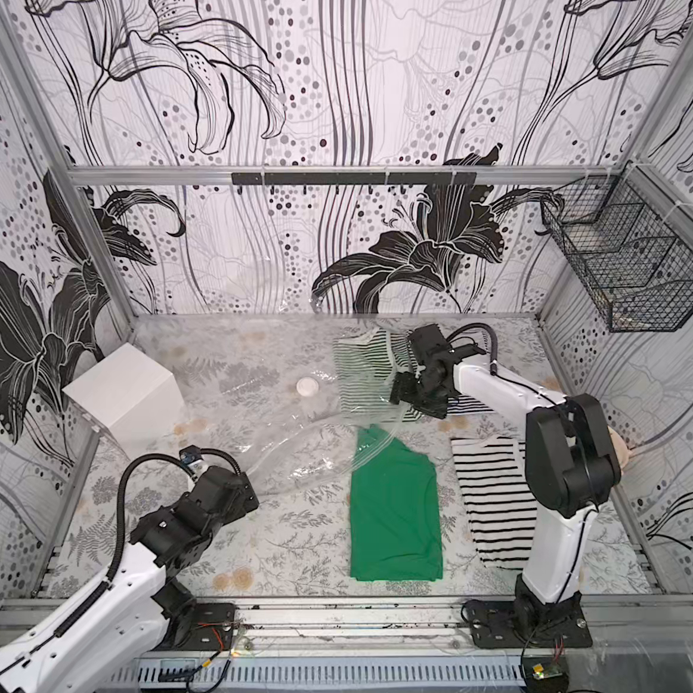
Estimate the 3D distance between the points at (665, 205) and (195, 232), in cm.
98.4
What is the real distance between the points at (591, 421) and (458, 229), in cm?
66.8
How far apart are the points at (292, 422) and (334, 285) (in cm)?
40.6
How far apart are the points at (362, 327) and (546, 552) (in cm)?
73.2
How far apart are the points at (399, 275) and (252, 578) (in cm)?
80.6
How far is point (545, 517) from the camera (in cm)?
58.1
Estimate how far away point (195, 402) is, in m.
1.057
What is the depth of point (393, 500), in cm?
89.2
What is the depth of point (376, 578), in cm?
78.4
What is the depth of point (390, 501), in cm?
89.0
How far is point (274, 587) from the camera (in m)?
0.799
